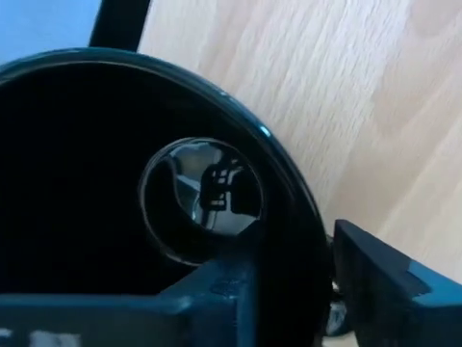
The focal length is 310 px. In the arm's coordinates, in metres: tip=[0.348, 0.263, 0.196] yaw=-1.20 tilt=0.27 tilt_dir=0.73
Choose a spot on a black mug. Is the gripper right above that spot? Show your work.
Black mug: pixel (74, 193)
Spot straight below the gripper: (300, 204)
Gap right in the picture ~ -0.099 m
Gap up in the picture ~ 0.010 m
Picture right, in the arm's axes = (cos(yaw), sin(yaw)) = (cos(-1.20), sin(-1.20)) = (0.362, -0.932)
Picture up, in the arm's axes = (-sin(yaw), cos(yaw)) = (0.932, 0.362)
Move = gap right * picture right + gap up * picture up = -0.099 * (0.362, -0.932) + 0.010 * (0.932, 0.362) = (-0.027, 0.096) m
Target = tip + move = (0.348, 0.263) + (-0.027, 0.096) = (0.321, 0.359) m
Length of the move = sqrt((-0.027)**2 + 0.096**2) = 0.100 m
Lined up (within 0.02 m)? 0.100 >= 0.02, so no
